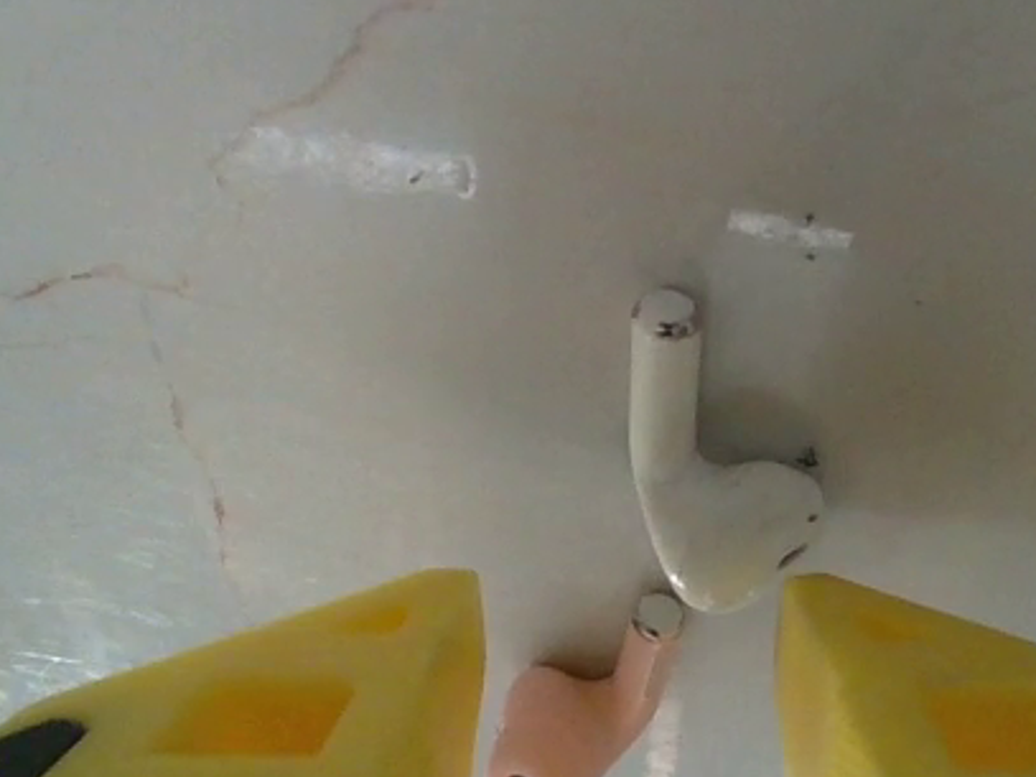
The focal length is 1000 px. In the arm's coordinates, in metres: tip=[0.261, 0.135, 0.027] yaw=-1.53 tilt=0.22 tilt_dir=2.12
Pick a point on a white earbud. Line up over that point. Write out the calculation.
White earbud: at (731, 526)
Spot straight below the gripper: (645, 552)
Offset right in the image ~ 0.008 m
Offset up in the image ~ 0.005 m
Image right, in the arm's axes = (cos(yaw), sin(yaw)) = (cos(-1.53), sin(-1.53)) = (0.041, -0.999)
Image up, in the arm's axes = (-sin(yaw), cos(yaw)) = (0.999, 0.041)
Move = offset right * image right + offset up * image up = 0.008 * (0.041, -0.999) + 0.005 * (0.999, 0.041) = (0.005, -0.008) m
New position = tip + move = (0.261, 0.135) + (0.005, -0.008) = (0.266, 0.127) m
Length of the move = sqrt(0.005**2 + (-0.008)**2) = 0.009 m
Lined up to begin with (within 0.02 m)? 0.009 < 0.02, so yes
